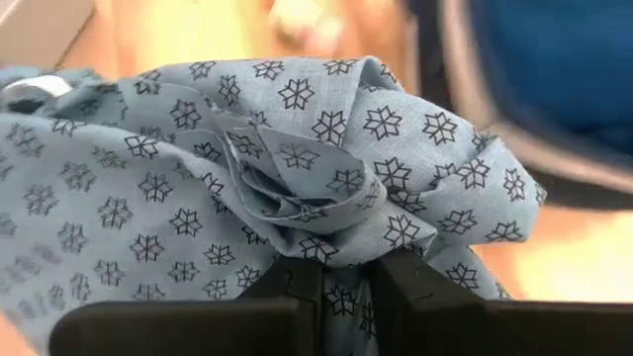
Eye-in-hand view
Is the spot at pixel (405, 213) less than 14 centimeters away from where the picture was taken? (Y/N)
Y

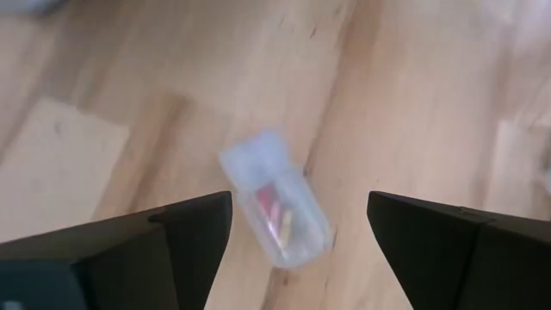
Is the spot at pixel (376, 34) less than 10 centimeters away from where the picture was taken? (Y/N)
N

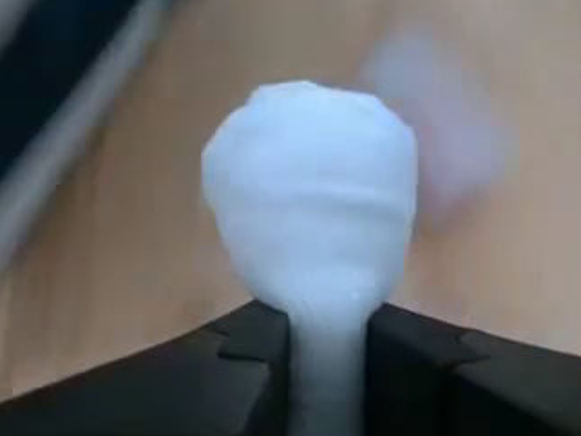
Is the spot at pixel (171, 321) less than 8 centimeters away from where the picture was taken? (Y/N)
N

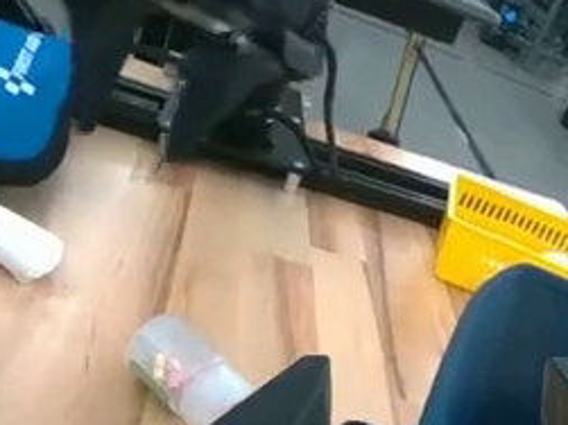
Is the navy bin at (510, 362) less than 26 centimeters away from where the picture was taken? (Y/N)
N

